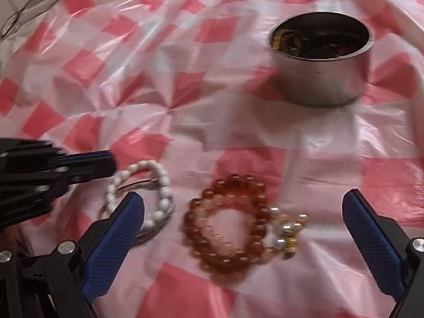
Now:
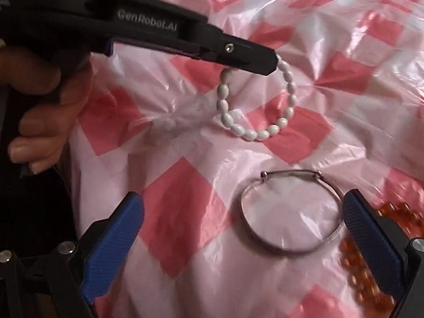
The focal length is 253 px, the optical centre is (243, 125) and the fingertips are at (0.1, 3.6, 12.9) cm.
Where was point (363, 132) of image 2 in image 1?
[198, 131]
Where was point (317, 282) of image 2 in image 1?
[165, 261]
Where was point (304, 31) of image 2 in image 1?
[152, 70]
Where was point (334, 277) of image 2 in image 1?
[179, 254]
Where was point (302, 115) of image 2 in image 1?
[148, 140]
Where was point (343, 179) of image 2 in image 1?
[179, 177]
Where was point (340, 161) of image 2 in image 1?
[178, 163]
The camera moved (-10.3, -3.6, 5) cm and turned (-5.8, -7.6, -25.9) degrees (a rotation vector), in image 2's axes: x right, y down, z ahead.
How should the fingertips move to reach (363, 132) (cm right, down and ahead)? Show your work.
Same point in image 1: (198, 131)
Lens distortion: too large to triangulate
Depth ≈ 18.8 cm
Right of the camera ≈ 9.7 cm
Down from the camera ≈ 0.6 cm
Offset = (right, down, depth) - fingertips = (9.7, 0.6, 18.8) - (0.1, 3.6, 12.9) = (9.6, -3.0, 5.9) cm
Between the fingers? no
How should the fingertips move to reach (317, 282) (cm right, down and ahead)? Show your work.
Same point in image 1: (165, 261)
Lens distortion: too large to triangulate
Depth ≈ 11.1 cm
Right of the camera ≈ 3.9 cm
Down from the camera ≈ 8.4 cm
Offset = (right, down, depth) - fingertips = (3.9, 8.4, 11.1) - (0.1, 3.6, 12.9) = (3.8, 4.8, -1.8) cm
Between the fingers? no
